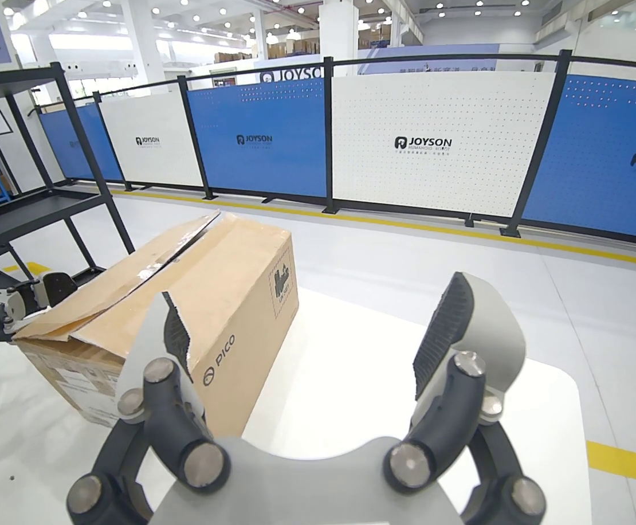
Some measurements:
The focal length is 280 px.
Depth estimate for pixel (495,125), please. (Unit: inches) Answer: 71.3 in
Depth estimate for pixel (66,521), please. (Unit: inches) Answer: 10.9 in
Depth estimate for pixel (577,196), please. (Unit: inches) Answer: 71.1 in
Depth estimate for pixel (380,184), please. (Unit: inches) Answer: 92.8 in
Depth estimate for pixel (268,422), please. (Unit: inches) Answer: 14.5 in
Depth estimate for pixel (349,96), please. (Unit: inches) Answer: 82.4 in
